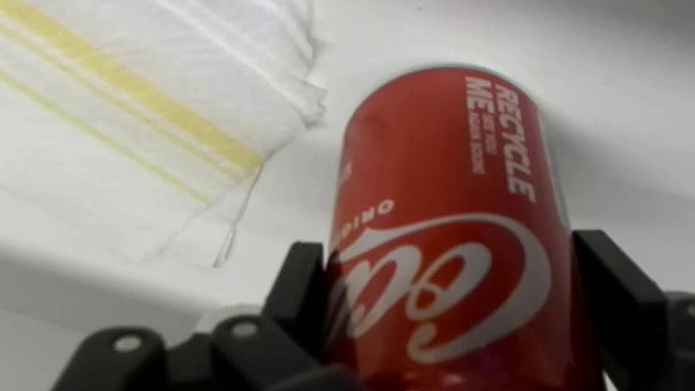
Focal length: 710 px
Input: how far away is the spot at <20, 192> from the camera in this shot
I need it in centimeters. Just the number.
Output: 29.3
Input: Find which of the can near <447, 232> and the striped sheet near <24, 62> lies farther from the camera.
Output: striped sheet
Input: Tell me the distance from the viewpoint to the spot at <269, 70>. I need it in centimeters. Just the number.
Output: 20.1
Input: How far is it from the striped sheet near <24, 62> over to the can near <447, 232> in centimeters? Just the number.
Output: 15.6
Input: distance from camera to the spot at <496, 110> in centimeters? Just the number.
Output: 17.2
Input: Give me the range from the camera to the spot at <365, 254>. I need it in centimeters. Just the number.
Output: 14.8
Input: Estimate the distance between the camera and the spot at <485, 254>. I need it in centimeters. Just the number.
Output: 13.9
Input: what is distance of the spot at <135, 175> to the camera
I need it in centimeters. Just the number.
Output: 26.1
